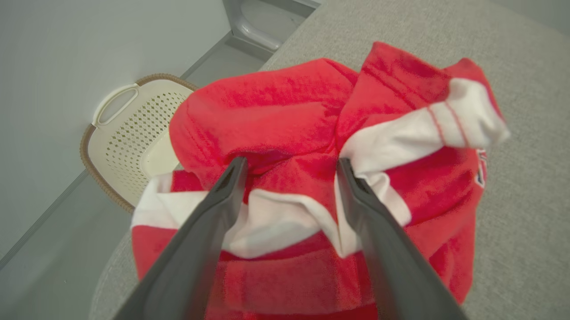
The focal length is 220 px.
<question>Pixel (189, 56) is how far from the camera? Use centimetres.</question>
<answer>I'd estimate 55 centimetres.</answer>
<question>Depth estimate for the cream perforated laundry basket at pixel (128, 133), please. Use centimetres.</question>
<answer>The cream perforated laundry basket at pixel (128, 133) sits about 50 centimetres away.</answer>
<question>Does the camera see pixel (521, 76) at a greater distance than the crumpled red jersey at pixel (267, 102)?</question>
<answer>Yes</answer>
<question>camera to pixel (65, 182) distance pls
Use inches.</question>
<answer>About 18 inches.</answer>
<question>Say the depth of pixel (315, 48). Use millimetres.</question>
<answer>Its depth is about 229 millimetres.</answer>
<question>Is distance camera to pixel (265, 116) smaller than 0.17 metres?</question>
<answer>Yes</answer>
